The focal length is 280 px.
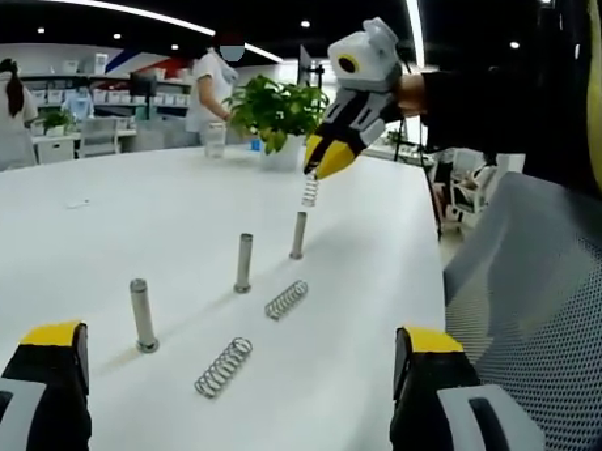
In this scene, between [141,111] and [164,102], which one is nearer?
[141,111]

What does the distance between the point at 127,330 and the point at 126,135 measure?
308.8 centimetres

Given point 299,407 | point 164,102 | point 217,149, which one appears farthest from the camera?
point 164,102

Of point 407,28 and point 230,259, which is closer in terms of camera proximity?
point 230,259

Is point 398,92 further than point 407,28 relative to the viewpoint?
No

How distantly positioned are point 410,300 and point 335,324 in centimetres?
10.2

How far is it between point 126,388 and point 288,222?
36.4cm

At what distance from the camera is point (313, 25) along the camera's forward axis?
396.7cm

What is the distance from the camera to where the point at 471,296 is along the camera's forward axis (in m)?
0.271

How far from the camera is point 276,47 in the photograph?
4.822 meters

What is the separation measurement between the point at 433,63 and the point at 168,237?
547.0cm

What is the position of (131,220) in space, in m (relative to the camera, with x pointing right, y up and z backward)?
(-0.264, 0.004, -0.377)

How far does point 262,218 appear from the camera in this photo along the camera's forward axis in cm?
46.9

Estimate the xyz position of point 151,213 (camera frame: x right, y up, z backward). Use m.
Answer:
(-0.249, 0.017, -0.416)

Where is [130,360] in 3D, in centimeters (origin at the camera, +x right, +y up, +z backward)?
(-11.4, -9.9, -15.1)

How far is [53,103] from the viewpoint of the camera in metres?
2.929

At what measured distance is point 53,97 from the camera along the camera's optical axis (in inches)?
113.81

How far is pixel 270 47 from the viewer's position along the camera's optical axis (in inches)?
190.71

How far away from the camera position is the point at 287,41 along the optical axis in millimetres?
4661

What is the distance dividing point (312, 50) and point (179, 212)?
5505 millimetres

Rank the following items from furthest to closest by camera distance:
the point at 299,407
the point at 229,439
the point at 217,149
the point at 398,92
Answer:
the point at 217,149 > the point at 398,92 > the point at 299,407 > the point at 229,439

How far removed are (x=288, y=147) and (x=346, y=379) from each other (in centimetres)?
83.3

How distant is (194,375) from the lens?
15.8cm
